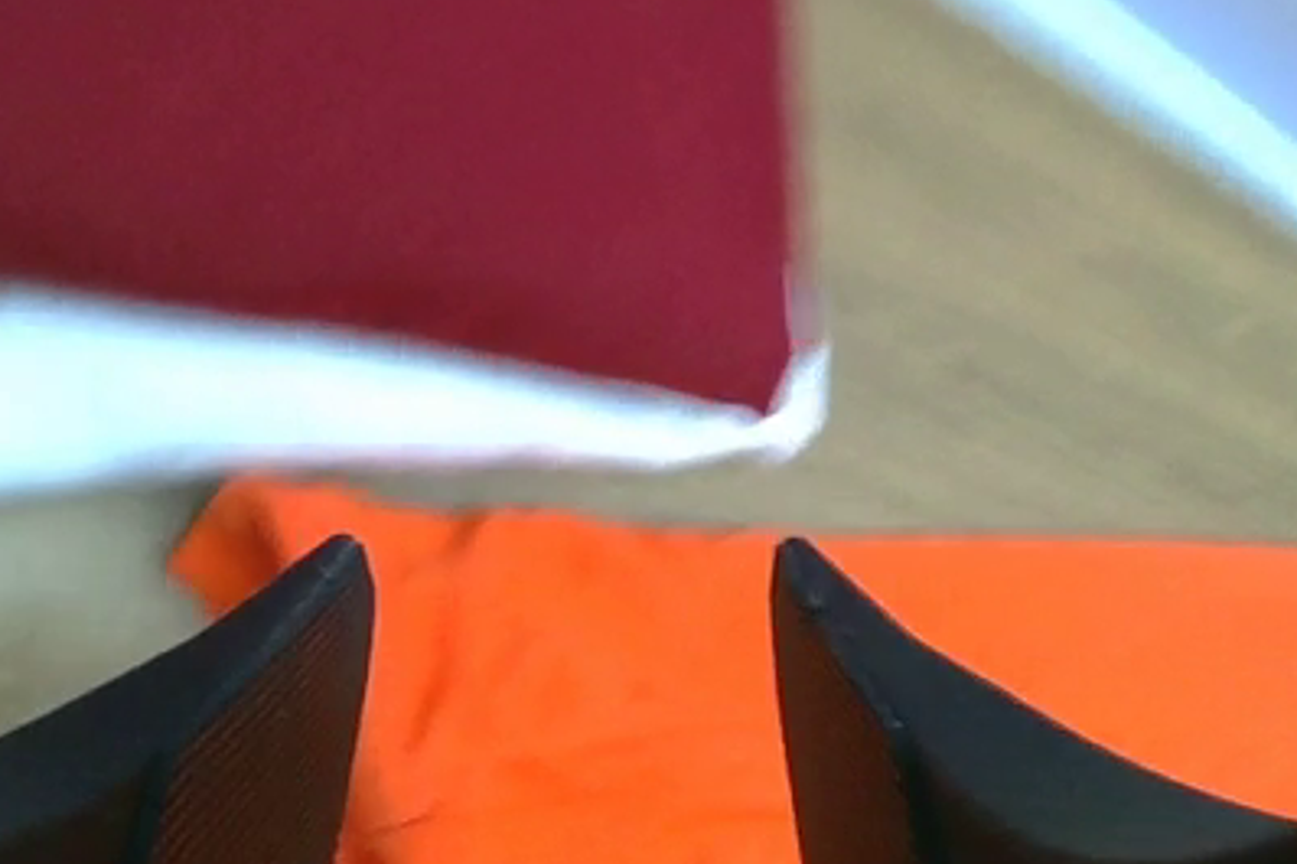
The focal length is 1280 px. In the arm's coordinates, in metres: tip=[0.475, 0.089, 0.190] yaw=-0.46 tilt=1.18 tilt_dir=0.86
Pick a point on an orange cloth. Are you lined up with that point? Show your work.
Orange cloth: at (568, 797)
Where the gripper would land if lowered straight down: (217, 638)
Error right in the picture ~ 0.086 m
Error up in the picture ~ -0.036 m
Picture right, in the arm's axes = (cos(yaw), sin(yaw)) = (cos(-0.46), sin(-0.46)) = (0.896, -0.444)
Picture up, in the arm's axes = (-sin(yaw), cos(yaw)) = (0.444, 0.896)
Move = error right * picture right + error up * picture up = 0.086 * (0.896, -0.444) + (-0.036) * (0.444, 0.896) = (0.061, -0.070) m
Target = tip + move = (0.475, 0.089) + (0.061, -0.070) = (0.536, 0.019) m
Length of the move = sqrt(0.061**2 + (-0.070)**2) = 0.093 m
Lined up (within 0.02 m)? 0.093 >= 0.02, so no
